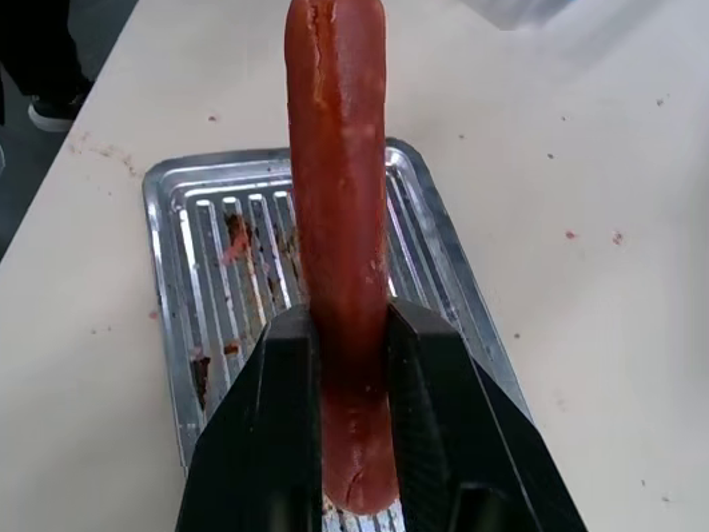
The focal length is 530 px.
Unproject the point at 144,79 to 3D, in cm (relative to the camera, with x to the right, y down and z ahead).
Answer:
(-11.6, -10.3, 28.4)

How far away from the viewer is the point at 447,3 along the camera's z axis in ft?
1.24

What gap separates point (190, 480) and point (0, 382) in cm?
18.0

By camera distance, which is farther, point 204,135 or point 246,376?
point 204,135

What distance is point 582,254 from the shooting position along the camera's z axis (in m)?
0.29

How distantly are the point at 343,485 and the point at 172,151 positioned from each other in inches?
8.42

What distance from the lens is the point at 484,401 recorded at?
0.07 metres

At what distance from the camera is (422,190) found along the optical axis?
270 mm

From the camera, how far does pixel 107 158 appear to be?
0.25 meters

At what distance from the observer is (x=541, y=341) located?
0.26 m

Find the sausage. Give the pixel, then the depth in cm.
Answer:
(339,194), 8.5 cm

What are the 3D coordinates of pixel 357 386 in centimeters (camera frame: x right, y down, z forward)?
(0.0, 2.1, 9.2)

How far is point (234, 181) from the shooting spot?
250 millimetres

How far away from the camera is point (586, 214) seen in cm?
30.6

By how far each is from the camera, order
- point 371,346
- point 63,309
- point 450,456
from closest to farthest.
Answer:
point 450,456 → point 371,346 → point 63,309

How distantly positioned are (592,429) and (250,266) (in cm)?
17.2

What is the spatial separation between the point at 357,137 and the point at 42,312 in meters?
0.18

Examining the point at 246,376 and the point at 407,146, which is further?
the point at 407,146
